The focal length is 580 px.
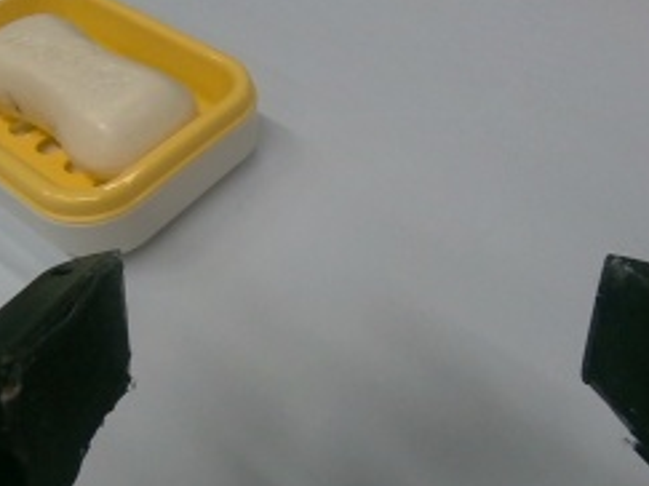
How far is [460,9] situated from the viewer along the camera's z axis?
0.324 meters

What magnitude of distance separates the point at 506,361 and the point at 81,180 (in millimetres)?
162

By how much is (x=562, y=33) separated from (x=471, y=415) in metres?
0.226

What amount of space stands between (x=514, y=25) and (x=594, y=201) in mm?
126

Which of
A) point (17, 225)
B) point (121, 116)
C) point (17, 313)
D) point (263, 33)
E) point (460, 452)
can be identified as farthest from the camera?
point (263, 33)

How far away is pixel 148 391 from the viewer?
177 mm

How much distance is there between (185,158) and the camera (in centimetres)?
19.3

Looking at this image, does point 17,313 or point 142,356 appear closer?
point 17,313

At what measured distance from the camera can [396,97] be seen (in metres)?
0.273

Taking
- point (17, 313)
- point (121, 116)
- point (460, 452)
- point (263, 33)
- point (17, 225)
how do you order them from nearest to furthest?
point (17, 313)
point (460, 452)
point (121, 116)
point (17, 225)
point (263, 33)

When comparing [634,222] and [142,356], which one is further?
[634,222]

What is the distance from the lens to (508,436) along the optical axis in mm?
176

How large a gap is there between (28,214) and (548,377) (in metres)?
0.179

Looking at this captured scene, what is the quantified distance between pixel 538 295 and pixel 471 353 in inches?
1.44

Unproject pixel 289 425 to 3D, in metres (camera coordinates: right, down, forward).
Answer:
(-0.011, 0.055, 0.173)

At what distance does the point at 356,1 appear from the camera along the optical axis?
323 mm

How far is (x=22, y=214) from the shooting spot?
193mm

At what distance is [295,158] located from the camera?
244mm

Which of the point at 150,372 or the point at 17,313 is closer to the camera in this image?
the point at 17,313

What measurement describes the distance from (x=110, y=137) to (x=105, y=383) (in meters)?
0.127

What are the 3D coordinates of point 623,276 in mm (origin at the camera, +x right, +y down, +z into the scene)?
(43, 5, 85)

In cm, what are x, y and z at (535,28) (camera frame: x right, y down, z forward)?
(11.1, -11.4, 31.5)

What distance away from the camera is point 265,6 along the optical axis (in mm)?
316
